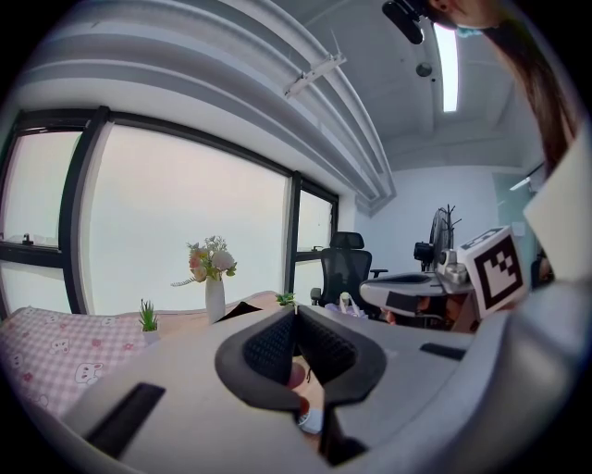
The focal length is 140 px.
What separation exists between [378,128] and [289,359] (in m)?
3.46

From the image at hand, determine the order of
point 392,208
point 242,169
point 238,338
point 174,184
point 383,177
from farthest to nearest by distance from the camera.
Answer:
1. point 392,208
2. point 383,177
3. point 242,169
4. point 174,184
5. point 238,338

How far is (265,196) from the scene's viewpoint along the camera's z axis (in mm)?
1259

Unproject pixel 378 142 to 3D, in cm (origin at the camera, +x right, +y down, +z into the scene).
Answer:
(77.0, -88.7, 103.8)

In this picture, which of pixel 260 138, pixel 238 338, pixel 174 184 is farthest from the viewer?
pixel 260 138

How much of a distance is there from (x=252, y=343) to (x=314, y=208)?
5.750 feet

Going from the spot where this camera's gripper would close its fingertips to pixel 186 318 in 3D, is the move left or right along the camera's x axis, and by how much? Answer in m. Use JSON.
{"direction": "left", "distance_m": 0.452}

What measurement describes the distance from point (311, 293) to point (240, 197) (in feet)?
3.15

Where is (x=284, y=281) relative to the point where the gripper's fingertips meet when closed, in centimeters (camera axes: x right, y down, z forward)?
(-12.9, 41.4, 129.7)

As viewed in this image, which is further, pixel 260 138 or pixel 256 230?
pixel 256 230

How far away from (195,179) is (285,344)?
112.1 cm

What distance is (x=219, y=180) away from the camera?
37.07 inches

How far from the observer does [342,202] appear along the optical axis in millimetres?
2018

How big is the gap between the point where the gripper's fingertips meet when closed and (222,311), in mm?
511

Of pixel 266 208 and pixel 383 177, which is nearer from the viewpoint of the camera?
pixel 266 208

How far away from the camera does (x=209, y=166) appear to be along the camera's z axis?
0.88m

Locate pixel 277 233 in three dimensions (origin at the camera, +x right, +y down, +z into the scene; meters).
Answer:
(-0.189, -0.033, 1.371)

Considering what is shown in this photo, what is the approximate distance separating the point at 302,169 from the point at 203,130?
957 mm

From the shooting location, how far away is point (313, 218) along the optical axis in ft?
5.74

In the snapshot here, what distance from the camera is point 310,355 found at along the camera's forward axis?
84 mm

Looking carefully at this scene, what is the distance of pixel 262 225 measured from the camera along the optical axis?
1.24m

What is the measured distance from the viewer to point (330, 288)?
1307 millimetres

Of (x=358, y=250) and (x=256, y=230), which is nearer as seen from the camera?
(x=256, y=230)

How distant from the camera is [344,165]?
1.54m

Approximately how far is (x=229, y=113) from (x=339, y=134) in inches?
35.03

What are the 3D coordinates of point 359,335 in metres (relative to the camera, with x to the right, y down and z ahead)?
(0.033, 0.052, 0.060)

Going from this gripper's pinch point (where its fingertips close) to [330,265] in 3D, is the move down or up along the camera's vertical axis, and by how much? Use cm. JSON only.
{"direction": "down", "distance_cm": 22.9}
